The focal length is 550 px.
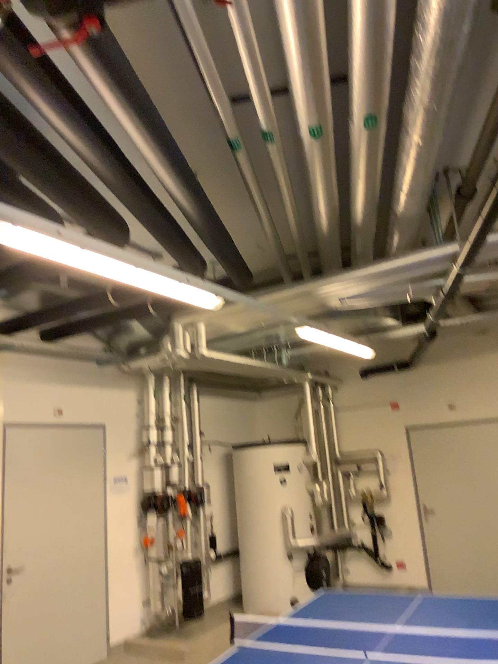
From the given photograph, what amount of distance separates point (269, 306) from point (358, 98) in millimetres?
2489

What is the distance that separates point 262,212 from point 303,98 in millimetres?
1293

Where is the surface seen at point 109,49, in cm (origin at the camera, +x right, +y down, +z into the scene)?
(-50, -99, 198)

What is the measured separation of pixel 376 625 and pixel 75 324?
3.37 meters

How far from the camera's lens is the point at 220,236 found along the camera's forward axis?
337 centimetres

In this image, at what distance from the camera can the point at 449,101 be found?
10.1 ft

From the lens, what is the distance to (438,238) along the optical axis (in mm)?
3898

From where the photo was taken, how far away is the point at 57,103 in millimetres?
1966

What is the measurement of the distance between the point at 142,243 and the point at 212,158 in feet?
2.77

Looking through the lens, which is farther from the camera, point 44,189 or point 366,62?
point 44,189

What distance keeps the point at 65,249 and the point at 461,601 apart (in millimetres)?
2802

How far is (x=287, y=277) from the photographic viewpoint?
15.1 feet

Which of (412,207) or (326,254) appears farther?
(326,254)

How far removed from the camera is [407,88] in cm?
258

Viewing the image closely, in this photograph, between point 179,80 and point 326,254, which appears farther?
point 326,254

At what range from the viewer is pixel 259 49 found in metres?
2.48

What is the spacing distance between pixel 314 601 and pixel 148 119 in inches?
130

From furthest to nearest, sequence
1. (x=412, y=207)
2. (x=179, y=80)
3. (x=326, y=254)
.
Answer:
1. (x=326, y=254)
2. (x=412, y=207)
3. (x=179, y=80)

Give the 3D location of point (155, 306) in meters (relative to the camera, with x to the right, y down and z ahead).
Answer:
(-0.76, -0.16, 4.57)

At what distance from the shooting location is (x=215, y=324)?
497 cm

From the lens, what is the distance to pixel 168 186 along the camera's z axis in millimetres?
2715

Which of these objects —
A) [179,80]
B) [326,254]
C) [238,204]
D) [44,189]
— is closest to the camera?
[44,189]

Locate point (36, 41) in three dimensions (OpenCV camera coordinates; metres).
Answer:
(-0.71, -0.94, 1.84)
